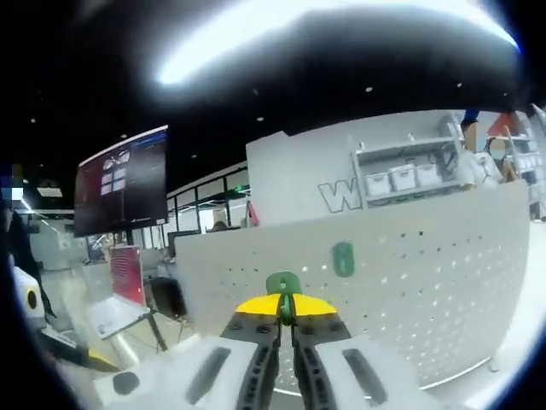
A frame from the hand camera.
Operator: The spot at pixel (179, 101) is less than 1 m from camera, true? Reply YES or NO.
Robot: NO.
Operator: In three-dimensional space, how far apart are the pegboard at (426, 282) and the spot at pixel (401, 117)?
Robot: Around 3.13 m, point to point.
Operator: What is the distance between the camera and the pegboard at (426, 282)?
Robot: About 0.16 m from the camera.
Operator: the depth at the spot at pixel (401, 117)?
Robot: The camera is 2.21 m from the spot at pixel (401, 117).
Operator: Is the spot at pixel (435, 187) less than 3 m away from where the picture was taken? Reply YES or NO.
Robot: YES.
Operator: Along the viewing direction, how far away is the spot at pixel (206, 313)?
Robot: Estimated at 0.31 m.
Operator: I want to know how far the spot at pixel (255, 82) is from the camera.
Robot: 1.71 m from the camera.
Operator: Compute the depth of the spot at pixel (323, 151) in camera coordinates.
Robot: 2.73 m or so.
